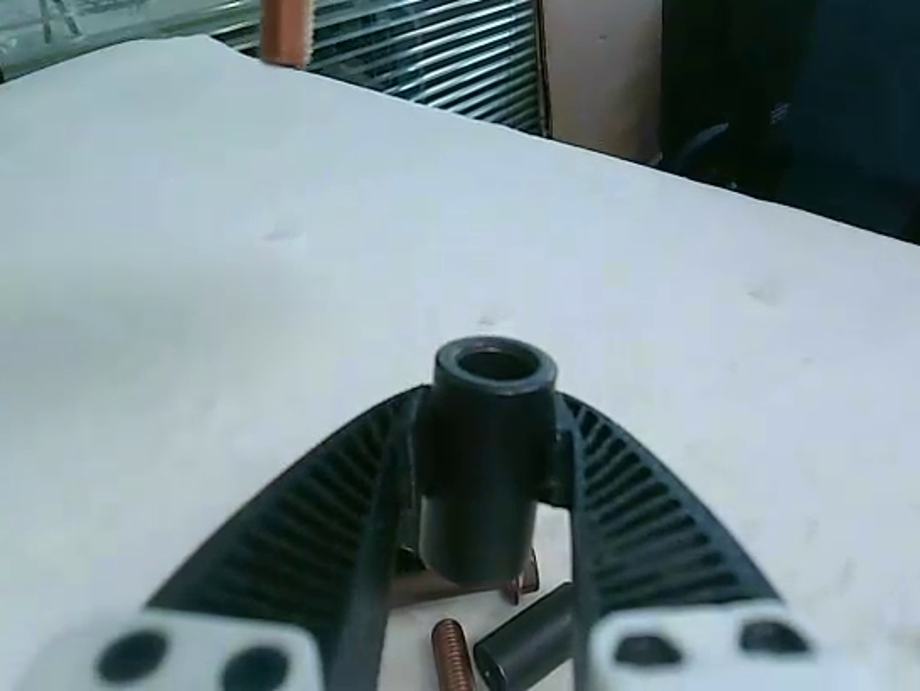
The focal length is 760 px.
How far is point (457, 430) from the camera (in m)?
0.12
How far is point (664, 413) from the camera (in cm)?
30.2
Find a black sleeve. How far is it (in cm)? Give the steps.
Pixel: (492, 464)
Edges: (470, 585), (499, 337)
Size in the image = √((499 - 470)² + (585 - 337)²) = 250 px
Physical size ≈ 4.3 cm
Distance from the camera = focal length × physical size / size in the image = 760 × 4.3 / 250 = 13.1 cm
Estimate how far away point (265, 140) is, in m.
0.51
